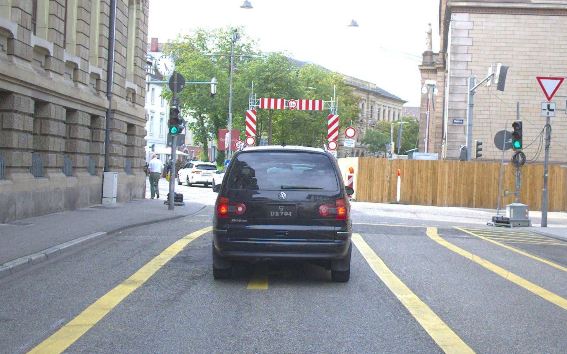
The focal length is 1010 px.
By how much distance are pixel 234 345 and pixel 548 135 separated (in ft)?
139

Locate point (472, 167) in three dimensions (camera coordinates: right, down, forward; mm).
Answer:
(8290, -241, 43916)

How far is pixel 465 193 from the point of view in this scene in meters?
43.9

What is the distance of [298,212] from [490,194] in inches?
1301

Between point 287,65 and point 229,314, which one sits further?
point 287,65

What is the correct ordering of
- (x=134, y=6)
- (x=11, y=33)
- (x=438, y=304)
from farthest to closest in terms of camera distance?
(x=134, y=6) → (x=11, y=33) → (x=438, y=304)

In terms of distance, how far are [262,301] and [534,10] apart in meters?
40.4

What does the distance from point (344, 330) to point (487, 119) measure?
4098 centimetres

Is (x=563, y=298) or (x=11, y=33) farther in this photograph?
(x=11, y=33)

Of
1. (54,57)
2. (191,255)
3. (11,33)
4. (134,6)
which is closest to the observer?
(191,255)

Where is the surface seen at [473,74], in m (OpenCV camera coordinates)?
(9.29, -4.77, 48.98)

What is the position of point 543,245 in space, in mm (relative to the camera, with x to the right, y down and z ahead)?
(5574, 1519, 21515)

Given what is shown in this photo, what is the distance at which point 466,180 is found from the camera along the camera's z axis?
4397 cm

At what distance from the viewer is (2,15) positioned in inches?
768

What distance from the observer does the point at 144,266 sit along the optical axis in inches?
569

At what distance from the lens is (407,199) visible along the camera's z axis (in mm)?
44299

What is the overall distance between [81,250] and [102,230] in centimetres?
367

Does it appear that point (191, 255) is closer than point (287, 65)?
Yes

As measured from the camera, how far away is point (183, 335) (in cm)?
882

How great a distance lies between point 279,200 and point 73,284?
2708mm

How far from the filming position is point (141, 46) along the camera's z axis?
36.8 m

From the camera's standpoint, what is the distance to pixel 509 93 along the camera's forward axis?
160 ft

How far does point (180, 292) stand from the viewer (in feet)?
38.3
